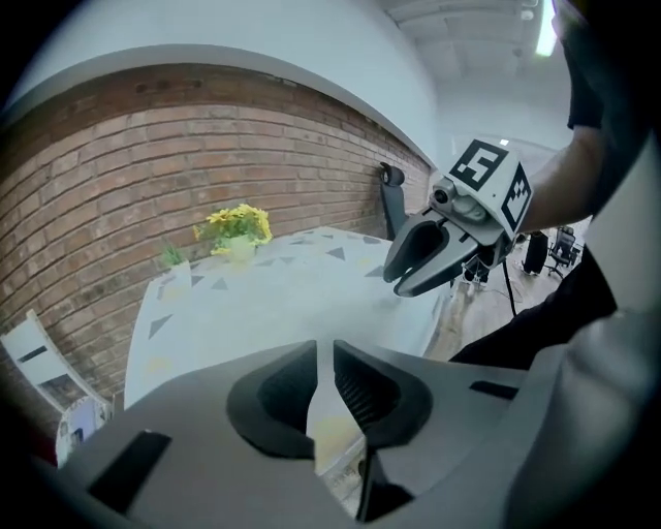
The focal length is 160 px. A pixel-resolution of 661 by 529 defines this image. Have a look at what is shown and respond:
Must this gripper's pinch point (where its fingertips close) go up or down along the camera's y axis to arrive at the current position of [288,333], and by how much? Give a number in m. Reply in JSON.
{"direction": "down", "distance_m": 0.048}

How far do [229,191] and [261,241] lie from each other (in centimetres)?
23.5

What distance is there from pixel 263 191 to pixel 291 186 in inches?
5.13

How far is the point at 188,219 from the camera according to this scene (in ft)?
1.282

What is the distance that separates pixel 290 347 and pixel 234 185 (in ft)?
1.893

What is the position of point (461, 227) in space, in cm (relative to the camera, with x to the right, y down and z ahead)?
(14.1, -3.9, 13.1)

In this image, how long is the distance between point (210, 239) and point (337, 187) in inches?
26.24

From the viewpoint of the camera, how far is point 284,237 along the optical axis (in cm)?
66.3

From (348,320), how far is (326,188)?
27.95 inches

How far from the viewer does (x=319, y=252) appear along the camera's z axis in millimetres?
498

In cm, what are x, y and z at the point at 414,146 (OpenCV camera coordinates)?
(85.2, -115.1, 116.5)

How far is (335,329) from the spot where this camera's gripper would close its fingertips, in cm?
12.2

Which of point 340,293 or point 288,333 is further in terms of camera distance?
point 340,293

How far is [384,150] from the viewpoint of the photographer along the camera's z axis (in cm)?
101.3

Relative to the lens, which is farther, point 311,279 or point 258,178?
point 258,178

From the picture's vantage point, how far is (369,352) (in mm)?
85

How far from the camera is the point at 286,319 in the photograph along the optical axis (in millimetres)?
243

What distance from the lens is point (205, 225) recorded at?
0.435 m

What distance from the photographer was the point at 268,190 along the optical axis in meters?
0.555

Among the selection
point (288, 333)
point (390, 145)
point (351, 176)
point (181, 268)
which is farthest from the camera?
point (390, 145)

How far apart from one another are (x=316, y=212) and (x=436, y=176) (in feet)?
8.590

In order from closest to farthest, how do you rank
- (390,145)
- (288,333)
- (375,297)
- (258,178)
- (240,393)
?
(240,393) < (288,333) < (375,297) < (258,178) < (390,145)

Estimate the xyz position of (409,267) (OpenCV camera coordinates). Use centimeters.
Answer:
(11.2, 0.3, 19.5)

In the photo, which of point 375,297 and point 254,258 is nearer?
point 375,297

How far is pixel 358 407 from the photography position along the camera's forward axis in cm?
7.7

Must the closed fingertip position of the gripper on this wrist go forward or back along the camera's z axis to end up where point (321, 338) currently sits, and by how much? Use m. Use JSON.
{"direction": "forward", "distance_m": 0.099}

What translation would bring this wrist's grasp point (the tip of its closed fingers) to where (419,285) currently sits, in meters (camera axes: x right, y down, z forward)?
(0.091, -0.031, 0.040)
